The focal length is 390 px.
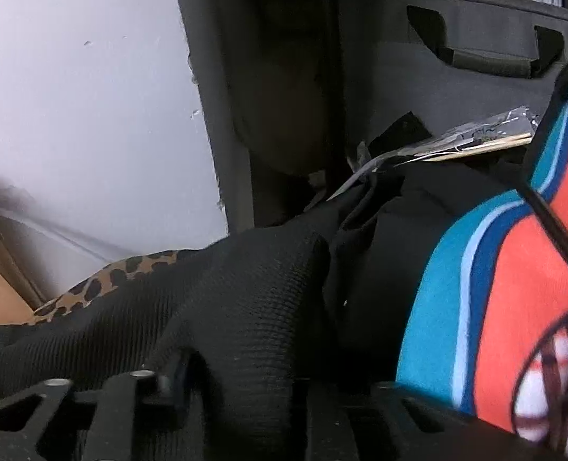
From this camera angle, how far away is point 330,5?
337mm

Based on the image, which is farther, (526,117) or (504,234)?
(526,117)

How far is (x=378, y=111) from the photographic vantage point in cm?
42.8

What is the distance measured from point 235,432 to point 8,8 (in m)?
0.307

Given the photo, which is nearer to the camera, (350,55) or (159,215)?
(159,215)

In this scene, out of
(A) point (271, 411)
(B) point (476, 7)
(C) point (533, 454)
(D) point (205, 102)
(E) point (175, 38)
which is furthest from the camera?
(B) point (476, 7)

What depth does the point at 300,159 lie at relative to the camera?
1.742 feet

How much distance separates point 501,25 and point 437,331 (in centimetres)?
42.2

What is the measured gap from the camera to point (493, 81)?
1.215 feet

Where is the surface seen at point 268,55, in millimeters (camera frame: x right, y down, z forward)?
(-13, -226, 471)

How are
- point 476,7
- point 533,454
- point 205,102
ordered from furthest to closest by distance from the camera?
point 476,7, point 205,102, point 533,454

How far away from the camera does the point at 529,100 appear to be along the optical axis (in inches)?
14.17

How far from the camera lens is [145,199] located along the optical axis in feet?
0.993

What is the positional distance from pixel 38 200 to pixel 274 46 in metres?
0.340

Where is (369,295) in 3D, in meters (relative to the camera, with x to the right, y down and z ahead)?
(0.058, 0.043, 0.259)

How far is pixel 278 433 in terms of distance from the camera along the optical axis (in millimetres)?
80

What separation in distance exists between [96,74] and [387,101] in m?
0.308

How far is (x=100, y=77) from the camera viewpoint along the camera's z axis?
0.246 metres

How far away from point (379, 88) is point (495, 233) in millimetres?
368

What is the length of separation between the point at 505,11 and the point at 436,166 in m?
0.244

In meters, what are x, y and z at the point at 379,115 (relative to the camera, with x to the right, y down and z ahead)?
(0.111, -0.131, 0.429)

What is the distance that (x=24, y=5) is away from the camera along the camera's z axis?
0.667ft
